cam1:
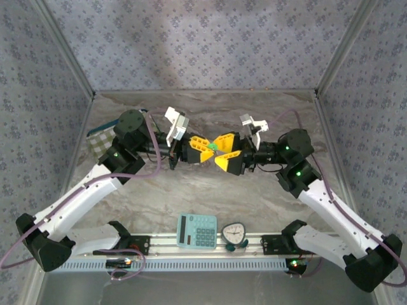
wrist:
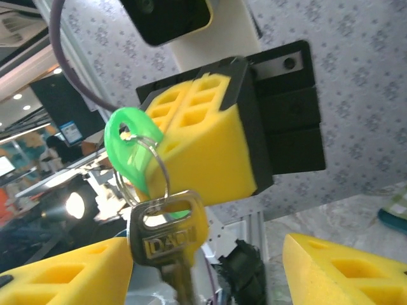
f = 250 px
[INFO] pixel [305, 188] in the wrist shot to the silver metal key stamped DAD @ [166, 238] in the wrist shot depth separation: 68.4 centimeters
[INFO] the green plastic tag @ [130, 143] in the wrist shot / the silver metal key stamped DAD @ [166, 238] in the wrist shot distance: 3.0 centimeters
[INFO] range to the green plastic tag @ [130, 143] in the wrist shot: 7.2 centimeters
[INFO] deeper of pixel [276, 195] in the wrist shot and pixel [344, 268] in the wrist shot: pixel [276, 195] in the wrist shot
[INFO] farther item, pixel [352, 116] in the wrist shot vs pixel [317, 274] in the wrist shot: pixel [352, 116] in the wrist shot
